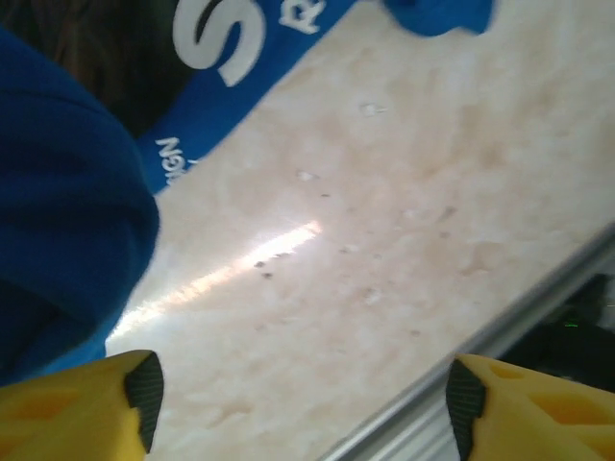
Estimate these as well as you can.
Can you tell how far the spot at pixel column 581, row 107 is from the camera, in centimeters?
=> around 31.0 cm
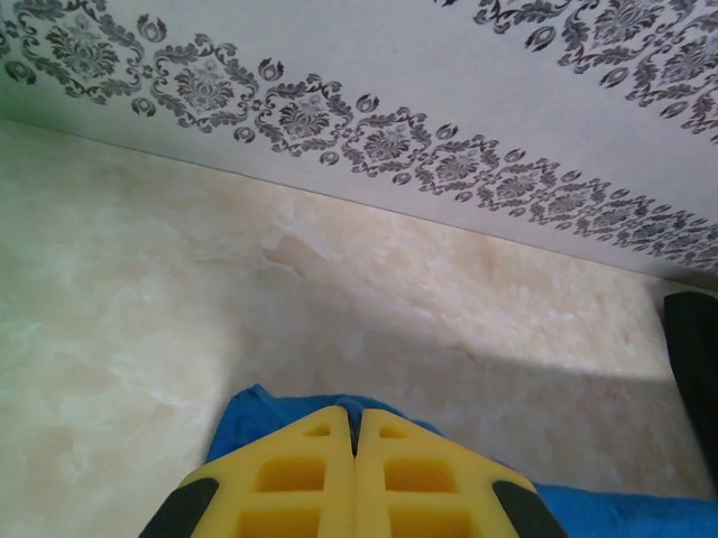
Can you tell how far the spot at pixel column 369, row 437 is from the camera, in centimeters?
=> around 7.8 cm
